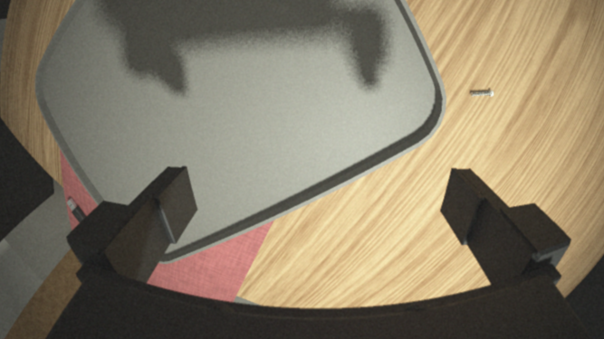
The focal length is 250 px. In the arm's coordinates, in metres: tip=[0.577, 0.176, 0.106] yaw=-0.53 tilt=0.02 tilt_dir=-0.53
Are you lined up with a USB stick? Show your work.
USB stick: at (76, 211)
Spot straight below the gripper: (316, 126)
Error right in the image: about -0.269 m
Error up in the image: about -0.090 m
Image right, in the arm's axes = (cos(yaw), sin(yaw)) = (cos(-0.53), sin(-0.53)) = (0.863, -0.506)
Image up, in the arm's axes = (-sin(yaw), cos(yaw)) = (0.506, 0.863)
Move = error right * image right + error up * image up = -0.269 * (0.863, -0.506) + (-0.090) * (0.506, 0.863) = (-0.278, 0.058) m
Target = tip + move = (0.577, 0.176) + (-0.278, 0.058) = (0.299, 0.234) m
Distance to move = sqrt((-0.278)^2 + 0.058^2) = 0.284 m
Lined up (within 0.02 m)? 0.284 >= 0.02, so no
